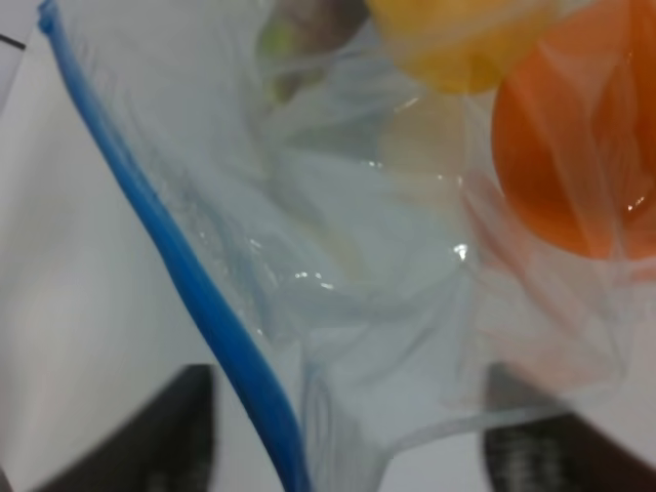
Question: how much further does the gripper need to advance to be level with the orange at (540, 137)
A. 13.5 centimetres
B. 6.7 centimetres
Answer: A

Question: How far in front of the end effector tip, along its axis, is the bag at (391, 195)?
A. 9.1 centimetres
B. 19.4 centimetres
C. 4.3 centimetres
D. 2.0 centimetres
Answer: B

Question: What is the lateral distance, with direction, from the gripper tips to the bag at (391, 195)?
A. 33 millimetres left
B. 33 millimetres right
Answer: B

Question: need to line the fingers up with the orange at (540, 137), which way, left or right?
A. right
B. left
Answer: A

